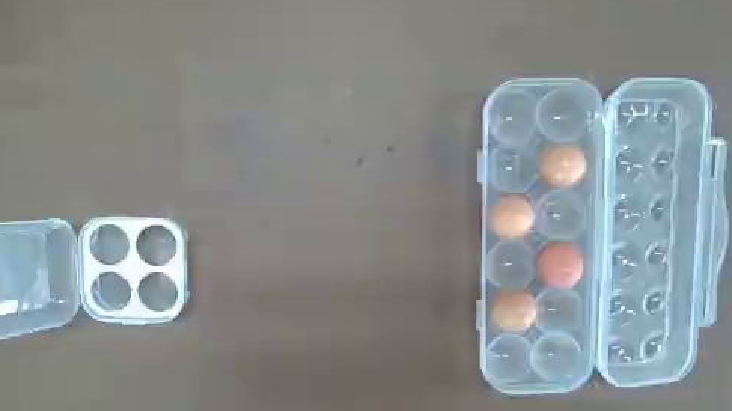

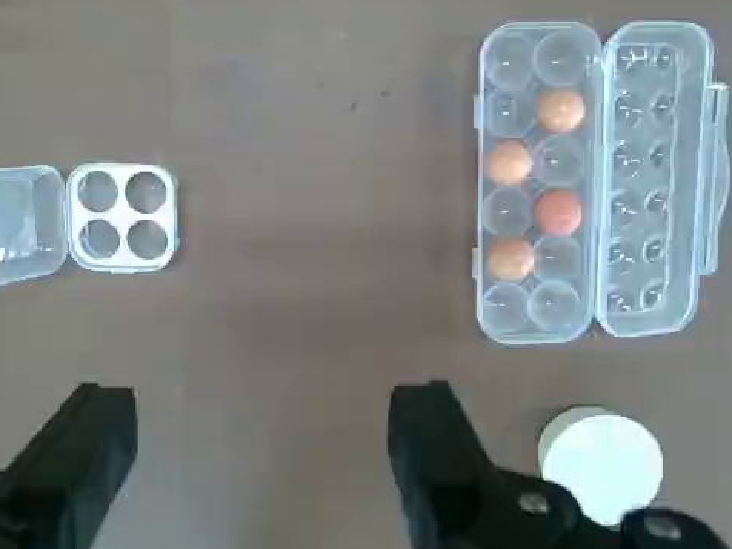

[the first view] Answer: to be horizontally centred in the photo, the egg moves left.
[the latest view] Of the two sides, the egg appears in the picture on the right.
